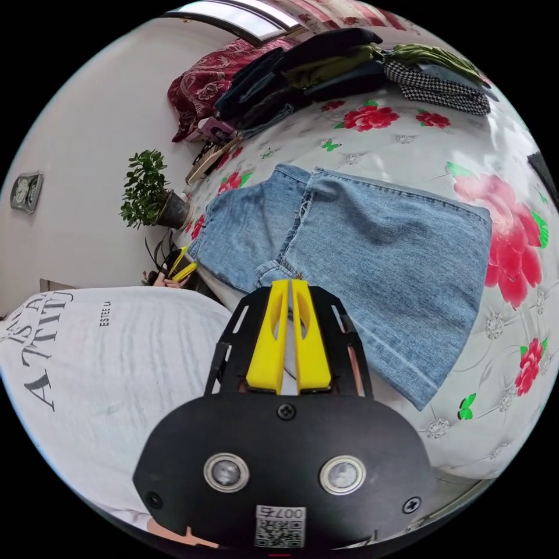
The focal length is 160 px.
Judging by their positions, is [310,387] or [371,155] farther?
[371,155]

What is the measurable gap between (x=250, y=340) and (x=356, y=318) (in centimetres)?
14.9

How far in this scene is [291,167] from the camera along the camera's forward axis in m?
0.304

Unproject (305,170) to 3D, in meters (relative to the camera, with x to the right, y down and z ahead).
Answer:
(0.051, -0.244, 0.298)

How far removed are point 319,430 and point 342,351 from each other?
0.037 m

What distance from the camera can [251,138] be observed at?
0.555m

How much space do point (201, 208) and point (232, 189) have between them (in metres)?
0.362

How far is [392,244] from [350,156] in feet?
0.726

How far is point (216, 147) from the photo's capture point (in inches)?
26.55

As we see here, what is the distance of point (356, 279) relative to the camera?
0.636ft

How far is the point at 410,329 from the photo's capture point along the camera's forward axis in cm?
13.7

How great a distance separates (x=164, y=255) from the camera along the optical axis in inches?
39.78

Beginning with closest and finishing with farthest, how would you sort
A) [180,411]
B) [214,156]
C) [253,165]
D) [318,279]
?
[180,411] → [318,279] → [253,165] → [214,156]

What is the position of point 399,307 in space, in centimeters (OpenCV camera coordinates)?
(13.0, 2.5, 15.2)

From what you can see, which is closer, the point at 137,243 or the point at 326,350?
the point at 326,350

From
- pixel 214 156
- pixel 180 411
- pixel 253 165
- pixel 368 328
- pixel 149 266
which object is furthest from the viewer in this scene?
pixel 149 266

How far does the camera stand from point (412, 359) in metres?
0.125

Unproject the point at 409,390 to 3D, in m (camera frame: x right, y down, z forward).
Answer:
(0.127, 0.104, 0.112)

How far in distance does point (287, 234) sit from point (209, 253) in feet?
0.851

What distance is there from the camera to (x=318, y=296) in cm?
10.1

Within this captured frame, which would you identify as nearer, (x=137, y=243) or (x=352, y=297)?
(x=352, y=297)

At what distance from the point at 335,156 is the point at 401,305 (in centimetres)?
31.8

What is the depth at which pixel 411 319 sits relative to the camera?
0.140m
